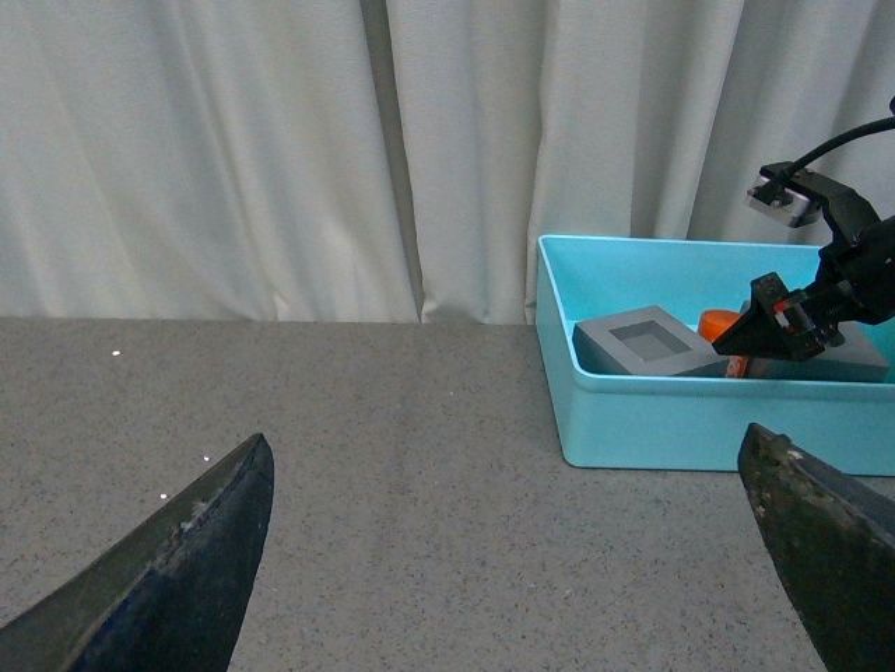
Query: State whether the box at pixel (671,422) appears left or right of the gripper.
Result: right
Query: how much further forward from the gripper tips to the box at pixel (671,422)
I need it in cm. Roughly is fine. Just the number.
Result: 25
